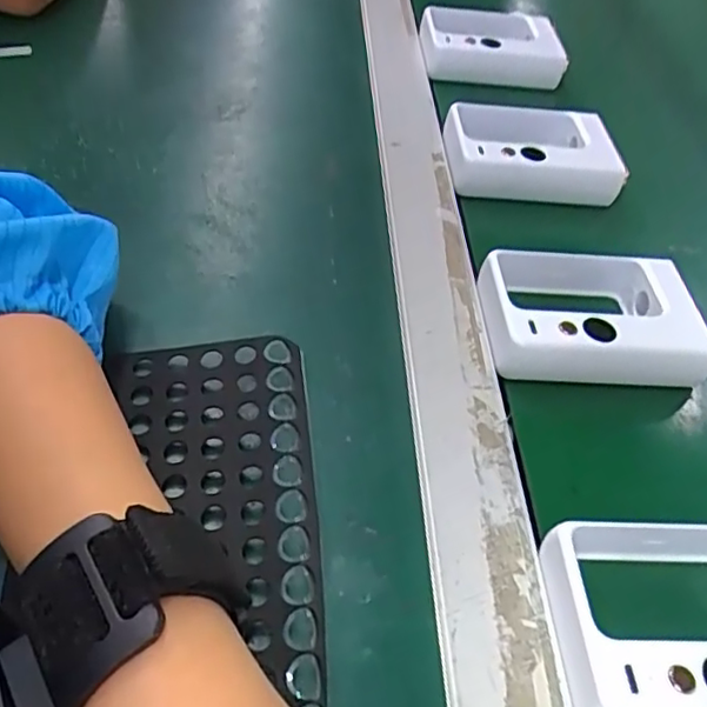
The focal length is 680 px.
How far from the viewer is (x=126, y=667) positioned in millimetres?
141

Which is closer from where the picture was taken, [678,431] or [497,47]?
[678,431]

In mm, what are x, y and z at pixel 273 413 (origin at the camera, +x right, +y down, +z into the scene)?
(-31, 23, 265)

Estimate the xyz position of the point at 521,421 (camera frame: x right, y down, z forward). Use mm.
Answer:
(75, 30, 309)

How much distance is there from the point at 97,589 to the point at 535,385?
22.0 cm

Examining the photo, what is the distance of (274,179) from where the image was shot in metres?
0.38

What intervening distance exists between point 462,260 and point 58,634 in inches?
10.25

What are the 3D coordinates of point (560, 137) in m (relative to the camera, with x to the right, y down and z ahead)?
(0.126, -0.133, 0.421)

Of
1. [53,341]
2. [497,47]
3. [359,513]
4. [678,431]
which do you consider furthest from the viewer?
[497,47]

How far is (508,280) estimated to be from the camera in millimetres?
337

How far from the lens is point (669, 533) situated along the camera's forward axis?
254 millimetres

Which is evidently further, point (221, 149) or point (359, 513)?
point (221, 149)

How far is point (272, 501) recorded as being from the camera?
244 mm

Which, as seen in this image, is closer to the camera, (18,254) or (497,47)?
(18,254)

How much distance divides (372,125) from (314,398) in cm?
20.7

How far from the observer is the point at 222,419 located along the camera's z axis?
265 mm

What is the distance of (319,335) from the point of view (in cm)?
31.0

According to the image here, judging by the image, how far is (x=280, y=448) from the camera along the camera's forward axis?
25.6 centimetres

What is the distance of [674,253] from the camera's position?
0.38 metres

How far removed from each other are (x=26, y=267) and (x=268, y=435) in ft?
0.34

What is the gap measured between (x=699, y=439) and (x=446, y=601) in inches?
6.00

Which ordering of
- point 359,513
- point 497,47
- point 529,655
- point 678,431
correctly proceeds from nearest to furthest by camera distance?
point 529,655, point 359,513, point 678,431, point 497,47

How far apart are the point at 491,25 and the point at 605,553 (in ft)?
1.30
